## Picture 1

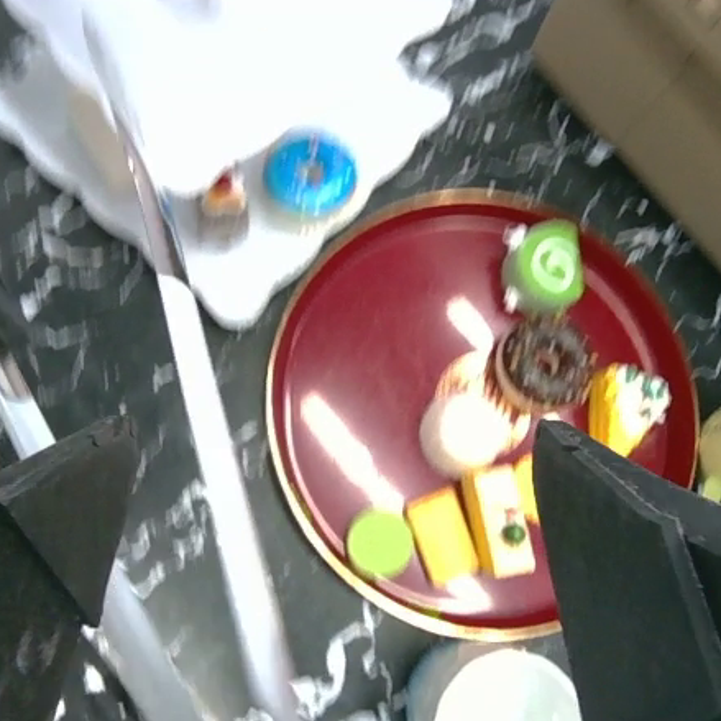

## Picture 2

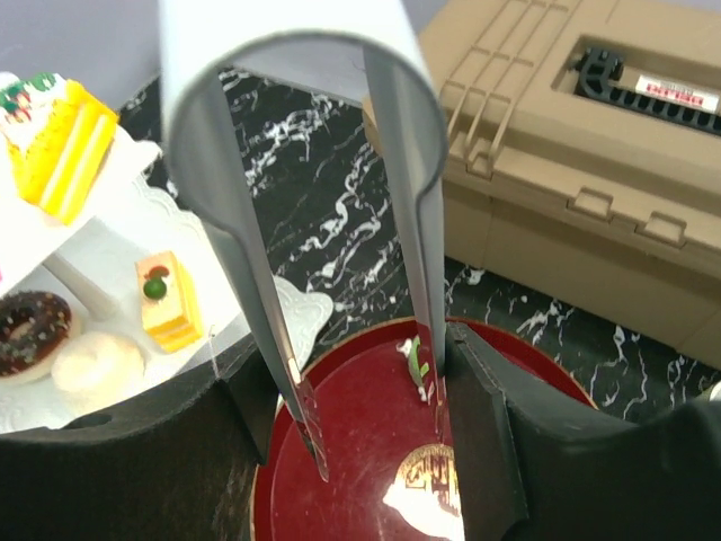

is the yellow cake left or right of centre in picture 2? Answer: left
